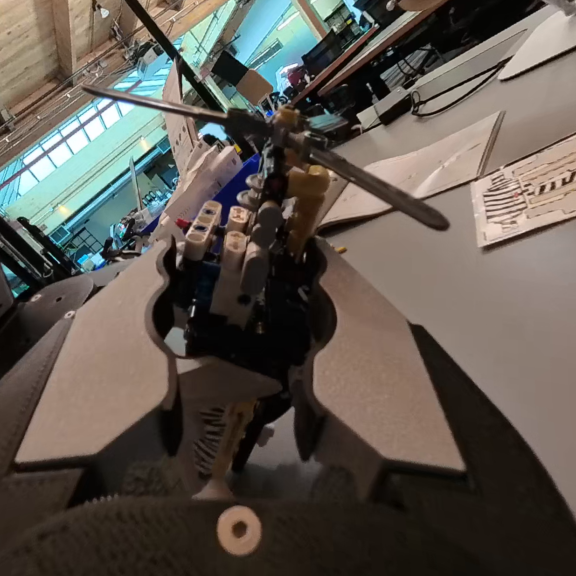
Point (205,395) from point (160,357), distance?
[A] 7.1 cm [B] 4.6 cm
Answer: [A]
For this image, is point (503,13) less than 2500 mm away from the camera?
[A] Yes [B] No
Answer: [A]
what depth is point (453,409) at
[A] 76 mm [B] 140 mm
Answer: [A]
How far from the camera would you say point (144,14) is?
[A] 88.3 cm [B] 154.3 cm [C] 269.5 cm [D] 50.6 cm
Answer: [B]
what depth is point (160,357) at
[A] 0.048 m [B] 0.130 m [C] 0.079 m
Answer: [C]
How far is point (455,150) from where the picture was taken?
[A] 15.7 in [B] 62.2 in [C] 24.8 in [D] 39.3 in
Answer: [A]
